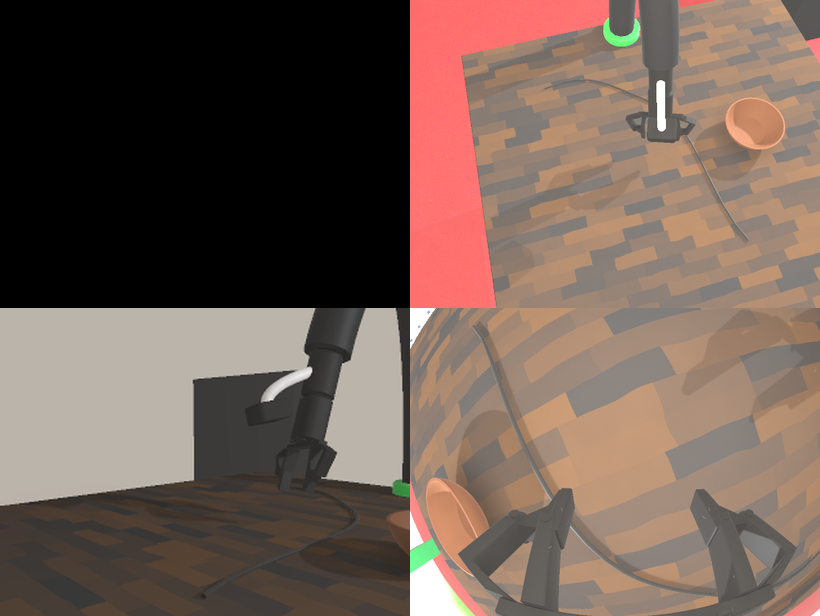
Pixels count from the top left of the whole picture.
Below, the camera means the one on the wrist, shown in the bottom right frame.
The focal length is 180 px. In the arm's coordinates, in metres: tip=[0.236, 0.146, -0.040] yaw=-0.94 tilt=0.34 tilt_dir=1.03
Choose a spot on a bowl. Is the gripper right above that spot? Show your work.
Bowl: pixel (453, 516)
Spot straight below the gripper: (636, 479)
Offset right in the image ≈ -0.233 m
Offset up in the image ≈ -0.069 m
Image right, in the arm's axes = (cos(yaw), sin(yaw)) = (cos(-0.94), sin(-0.94)) = (0.590, -0.808)
Image up, in the arm's axes = (-sin(yaw), cos(yaw)) = (0.808, 0.590)
Move = offset right × image right + offset up × image up = -0.233 × (0.590, -0.808) + (-0.069) × (0.808, 0.590) = (-0.193, 0.148) m
Goal = tip + move = (0.236, 0.146) + (-0.193, 0.148) = (0.043, 0.294) m
Distance to move = √((-0.193)² + 0.148²) = 0.243 m
Lined up (within 0.02 m)? 0.243 ≥ 0.02, so no
